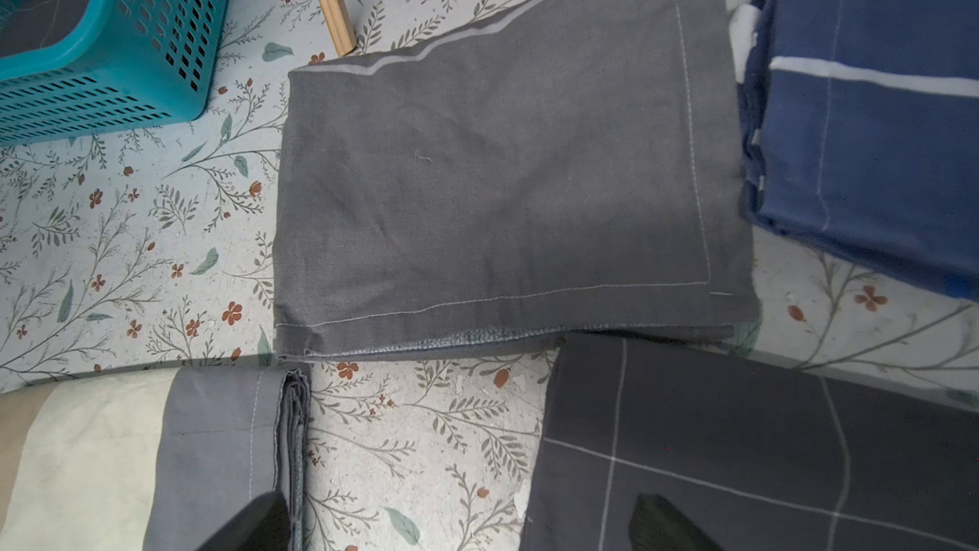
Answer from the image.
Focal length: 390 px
Q1. How should I move, left or right, to get my gripper in line with the cream-and-grey folded pillowcase at (107, 494)?
A1. left

Q2. What's the camera's distance to the cream-and-grey folded pillowcase at (107, 494)?
A2. 26 centimeters

